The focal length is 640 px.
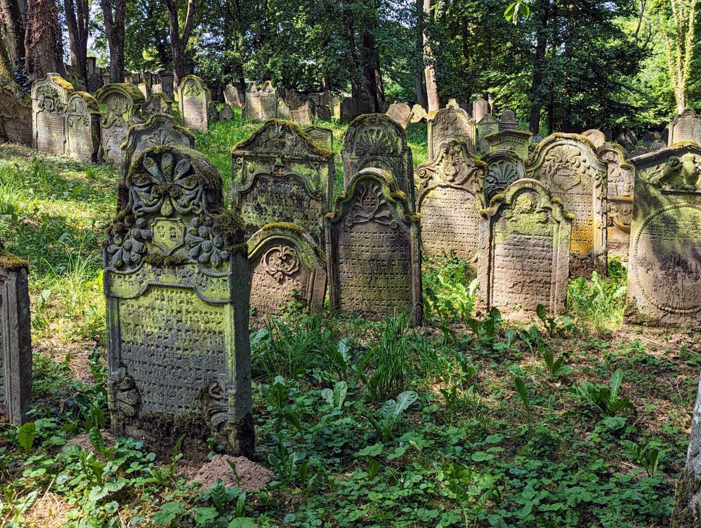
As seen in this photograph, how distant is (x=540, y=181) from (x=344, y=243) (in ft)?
7.11

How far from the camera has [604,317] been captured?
607 cm

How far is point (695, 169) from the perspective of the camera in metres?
5.67

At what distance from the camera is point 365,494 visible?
351 cm

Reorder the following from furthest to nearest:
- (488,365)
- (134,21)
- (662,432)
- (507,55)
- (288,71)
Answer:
1. (134,21)
2. (288,71)
3. (507,55)
4. (488,365)
5. (662,432)

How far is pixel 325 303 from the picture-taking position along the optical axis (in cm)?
616

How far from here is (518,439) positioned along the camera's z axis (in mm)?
4035

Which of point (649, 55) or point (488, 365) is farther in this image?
point (649, 55)

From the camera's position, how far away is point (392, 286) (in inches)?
238

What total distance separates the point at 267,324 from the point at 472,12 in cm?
1655

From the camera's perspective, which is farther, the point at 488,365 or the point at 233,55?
the point at 233,55

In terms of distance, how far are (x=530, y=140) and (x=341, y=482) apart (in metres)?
10.0

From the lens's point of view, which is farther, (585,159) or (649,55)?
(649,55)

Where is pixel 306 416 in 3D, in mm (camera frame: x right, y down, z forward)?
(-281, 1001, 4296)

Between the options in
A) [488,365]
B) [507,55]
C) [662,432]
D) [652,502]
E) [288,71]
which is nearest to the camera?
[652,502]

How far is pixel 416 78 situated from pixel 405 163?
38.2 ft

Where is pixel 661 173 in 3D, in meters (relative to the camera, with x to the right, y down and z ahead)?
(2.91, -0.85, 5.78)

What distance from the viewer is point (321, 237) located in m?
7.37

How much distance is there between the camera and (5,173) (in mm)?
9288

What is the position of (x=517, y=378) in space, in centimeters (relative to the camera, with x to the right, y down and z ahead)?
(115, 79, 440)

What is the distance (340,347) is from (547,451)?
179 cm

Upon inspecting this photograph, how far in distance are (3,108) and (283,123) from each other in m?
7.25

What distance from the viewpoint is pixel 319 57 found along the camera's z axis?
1820cm
